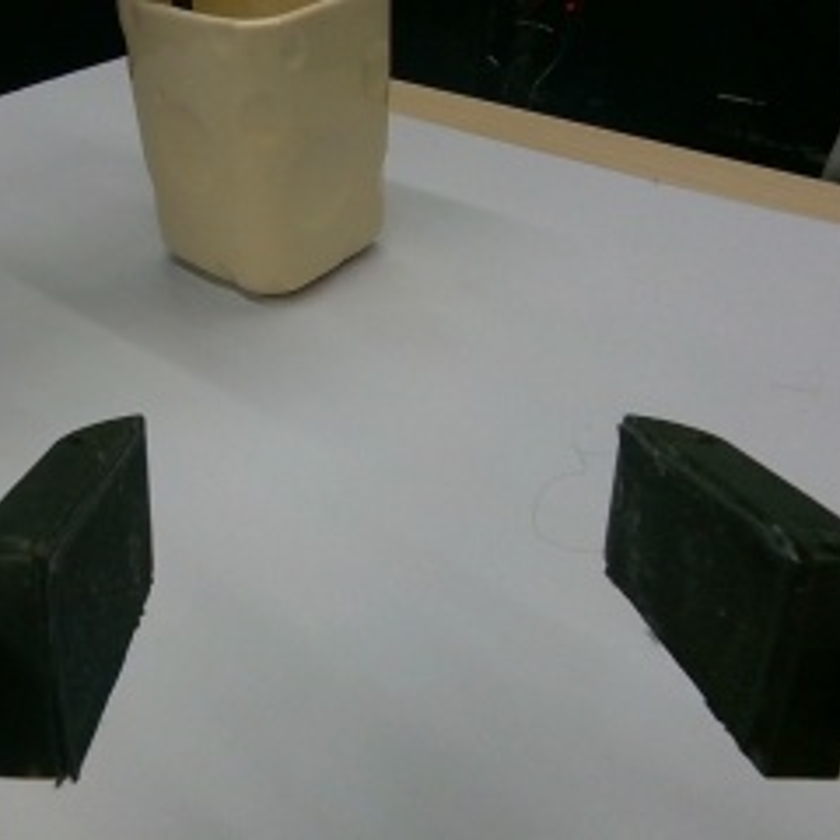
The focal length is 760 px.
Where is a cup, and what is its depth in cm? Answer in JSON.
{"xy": [260, 75], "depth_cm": 25.1}
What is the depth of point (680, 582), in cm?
8.4
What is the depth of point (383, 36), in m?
0.279
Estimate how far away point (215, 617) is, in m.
0.204
